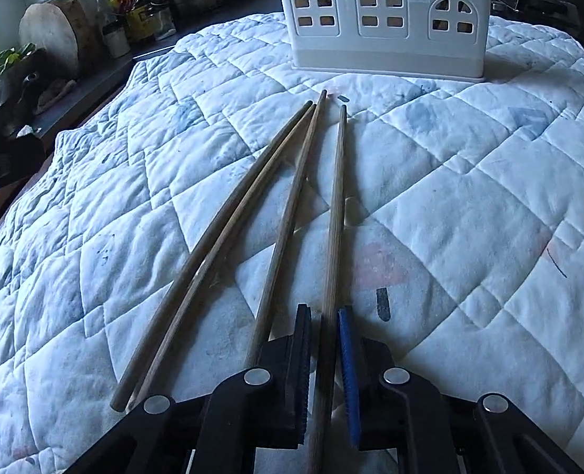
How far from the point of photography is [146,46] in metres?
0.719

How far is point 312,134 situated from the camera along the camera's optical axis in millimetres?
208

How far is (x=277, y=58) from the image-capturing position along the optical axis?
1.091ft

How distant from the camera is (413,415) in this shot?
61mm

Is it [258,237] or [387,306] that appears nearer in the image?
[387,306]

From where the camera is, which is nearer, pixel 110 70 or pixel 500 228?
pixel 500 228

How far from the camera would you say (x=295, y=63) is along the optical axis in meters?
0.301

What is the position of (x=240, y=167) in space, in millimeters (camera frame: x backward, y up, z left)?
(-206, 45, 34)

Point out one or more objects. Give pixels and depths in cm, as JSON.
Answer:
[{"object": "bottles", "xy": [132, 2], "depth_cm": 66.0}, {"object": "loose chopsticks", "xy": [289, 217], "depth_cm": 16.4}, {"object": "cloth", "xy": [506, 202], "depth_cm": 14.9}]

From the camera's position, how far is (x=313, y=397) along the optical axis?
0.358ft

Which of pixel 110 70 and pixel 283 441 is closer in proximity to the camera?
pixel 283 441

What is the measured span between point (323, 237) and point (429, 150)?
9.5cm

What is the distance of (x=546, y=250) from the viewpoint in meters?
0.126

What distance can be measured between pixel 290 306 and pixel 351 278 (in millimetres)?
29

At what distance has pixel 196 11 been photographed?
81.5 cm

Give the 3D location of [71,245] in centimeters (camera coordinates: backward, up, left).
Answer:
(-19.9, -0.7, 16.3)

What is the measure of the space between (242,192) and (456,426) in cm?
15.8
